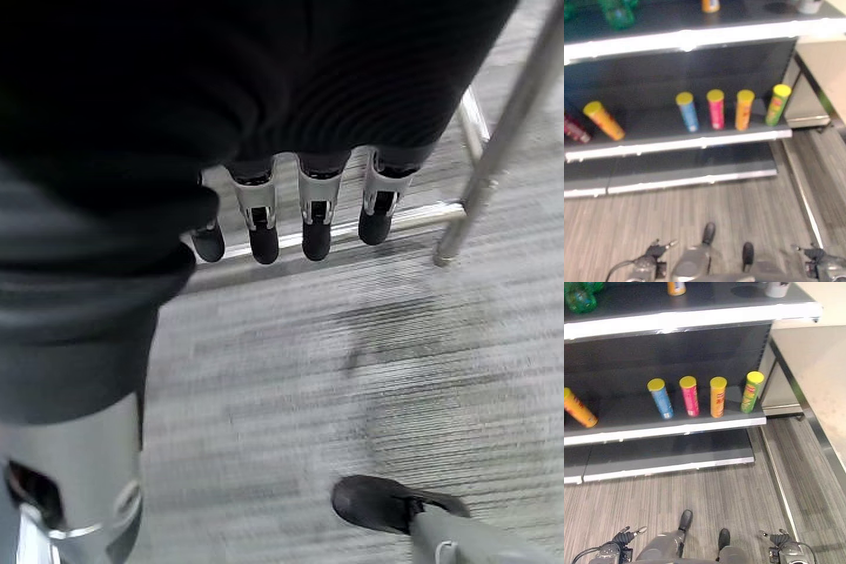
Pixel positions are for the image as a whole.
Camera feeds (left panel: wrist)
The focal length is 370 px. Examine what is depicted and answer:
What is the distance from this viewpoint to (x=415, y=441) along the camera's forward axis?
0.565 m

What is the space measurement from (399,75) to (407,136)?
0.019 m

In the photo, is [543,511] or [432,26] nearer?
[432,26]

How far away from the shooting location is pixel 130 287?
0.063m

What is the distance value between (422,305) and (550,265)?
0.206 metres

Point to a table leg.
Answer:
(512, 118)

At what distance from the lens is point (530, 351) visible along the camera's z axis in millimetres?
564

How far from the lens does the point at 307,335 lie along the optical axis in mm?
647

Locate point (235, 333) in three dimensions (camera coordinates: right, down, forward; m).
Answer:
(-0.087, 0.096, 0.680)

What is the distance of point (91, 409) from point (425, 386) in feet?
1.955

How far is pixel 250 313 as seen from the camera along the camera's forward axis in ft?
2.243

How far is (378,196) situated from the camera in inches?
5.95

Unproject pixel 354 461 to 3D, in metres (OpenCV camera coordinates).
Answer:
(0.116, 0.285, 0.576)

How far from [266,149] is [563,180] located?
73.6 cm

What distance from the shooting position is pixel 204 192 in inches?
2.62

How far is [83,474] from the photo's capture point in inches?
2.93

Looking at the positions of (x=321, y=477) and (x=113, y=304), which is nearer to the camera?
(x=113, y=304)

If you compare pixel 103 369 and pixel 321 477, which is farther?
pixel 321 477
